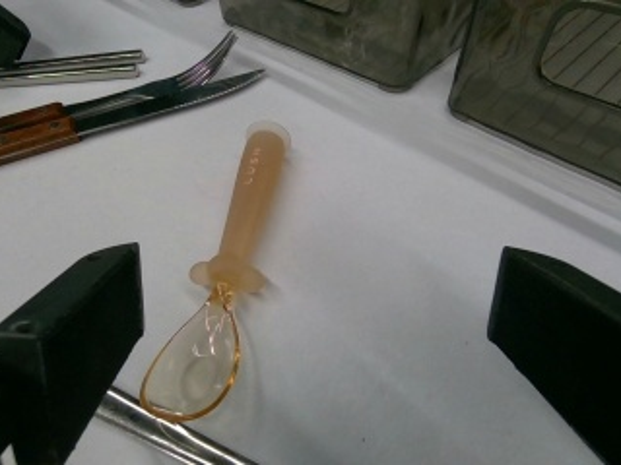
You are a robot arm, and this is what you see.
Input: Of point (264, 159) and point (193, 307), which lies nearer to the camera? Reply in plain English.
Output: Checking point (264, 159) against point (193, 307), the one with less depth is point (193, 307).
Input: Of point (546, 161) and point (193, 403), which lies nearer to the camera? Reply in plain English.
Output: Checking point (546, 161) against point (193, 403), the one with less depth is point (193, 403).
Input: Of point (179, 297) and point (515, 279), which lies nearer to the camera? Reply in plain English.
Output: Checking point (179, 297) against point (515, 279), the one with less depth is point (515, 279).
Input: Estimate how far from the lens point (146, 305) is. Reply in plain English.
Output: From the lens, point (146, 305) is about 5.9 in away.
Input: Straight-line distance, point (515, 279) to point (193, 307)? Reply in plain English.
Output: Measured point to point, point (515, 279) and point (193, 307) are 4.1 in apart.
